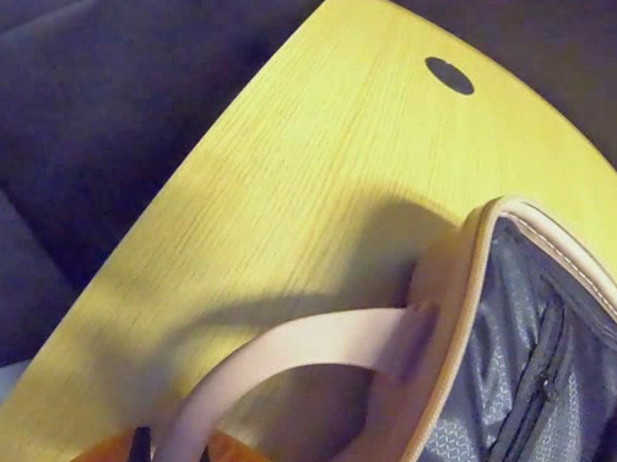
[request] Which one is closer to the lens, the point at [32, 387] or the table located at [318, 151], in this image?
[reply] It's the point at [32, 387].
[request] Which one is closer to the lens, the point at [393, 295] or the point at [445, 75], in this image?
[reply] It's the point at [393, 295].
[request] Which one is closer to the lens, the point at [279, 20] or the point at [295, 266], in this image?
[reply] It's the point at [295, 266].
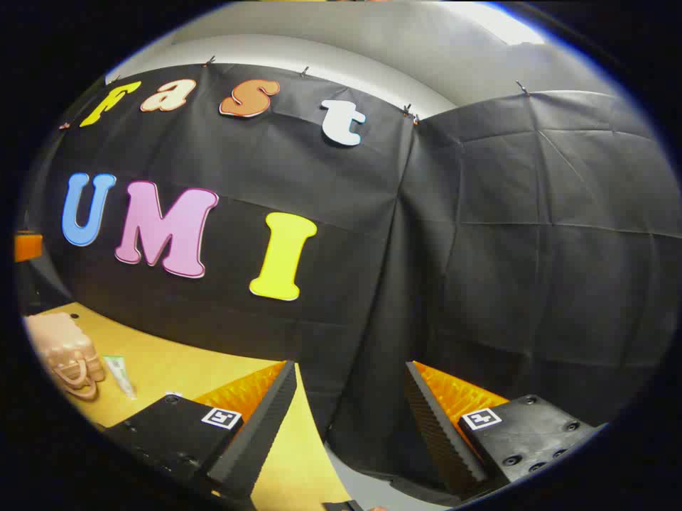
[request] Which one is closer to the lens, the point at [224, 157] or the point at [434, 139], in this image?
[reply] It's the point at [224, 157].
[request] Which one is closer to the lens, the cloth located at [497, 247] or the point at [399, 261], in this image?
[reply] It's the cloth located at [497, 247].
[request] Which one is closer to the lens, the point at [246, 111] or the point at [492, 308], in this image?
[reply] It's the point at [492, 308].
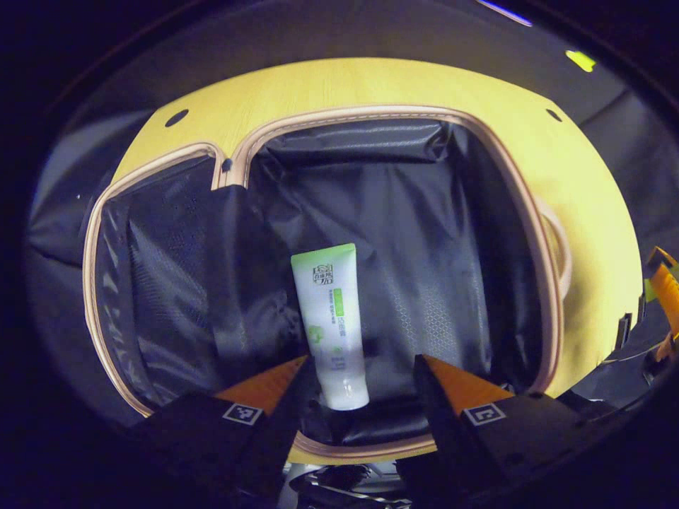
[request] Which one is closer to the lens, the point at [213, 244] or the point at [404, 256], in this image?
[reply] It's the point at [213, 244].
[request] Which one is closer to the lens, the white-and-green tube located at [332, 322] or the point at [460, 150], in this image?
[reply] It's the white-and-green tube located at [332, 322].
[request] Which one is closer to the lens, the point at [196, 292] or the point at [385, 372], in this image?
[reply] It's the point at [196, 292].
